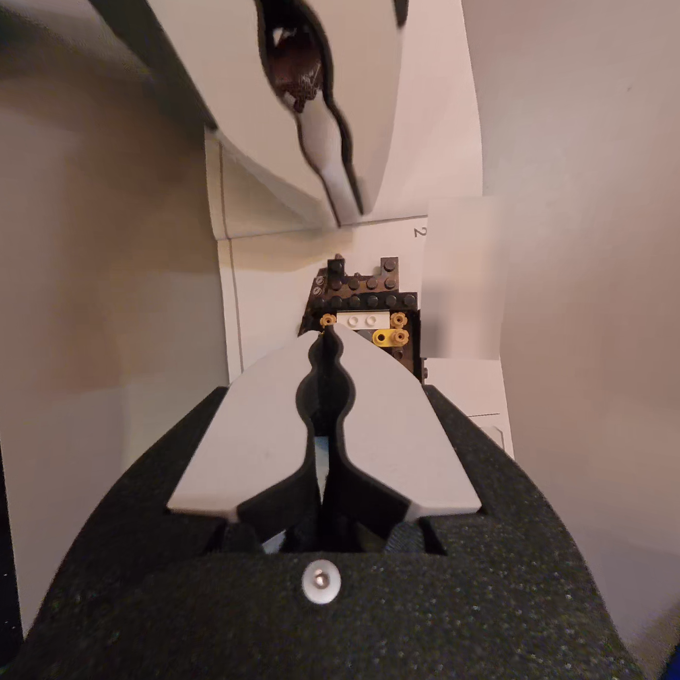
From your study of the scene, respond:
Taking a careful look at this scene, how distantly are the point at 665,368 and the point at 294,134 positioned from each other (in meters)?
0.186

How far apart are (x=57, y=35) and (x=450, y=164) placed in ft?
0.723

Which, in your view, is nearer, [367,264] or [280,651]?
[280,651]

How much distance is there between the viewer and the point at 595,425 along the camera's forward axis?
0.151 metres

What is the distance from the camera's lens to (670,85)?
16.6 cm

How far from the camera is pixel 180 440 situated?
0.075 m

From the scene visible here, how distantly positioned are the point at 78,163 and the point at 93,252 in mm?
49

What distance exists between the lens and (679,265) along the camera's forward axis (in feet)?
0.516

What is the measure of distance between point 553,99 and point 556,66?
16 mm

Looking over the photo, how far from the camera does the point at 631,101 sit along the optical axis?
0.166m

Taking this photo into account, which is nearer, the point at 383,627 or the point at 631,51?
the point at 383,627

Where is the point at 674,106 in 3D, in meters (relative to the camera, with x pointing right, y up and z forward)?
(0.154, 0.107, 0.165)

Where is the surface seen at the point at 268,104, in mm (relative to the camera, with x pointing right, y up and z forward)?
(-23, 74, 107)

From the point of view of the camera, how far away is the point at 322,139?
0.545 ft

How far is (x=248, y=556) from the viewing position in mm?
50

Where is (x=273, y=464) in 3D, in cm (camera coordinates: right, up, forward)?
(-1.5, -2.8, 7.0)

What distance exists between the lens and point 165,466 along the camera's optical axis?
6.9 centimetres

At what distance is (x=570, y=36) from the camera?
170mm

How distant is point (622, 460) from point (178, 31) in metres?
0.229

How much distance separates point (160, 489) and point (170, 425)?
104mm
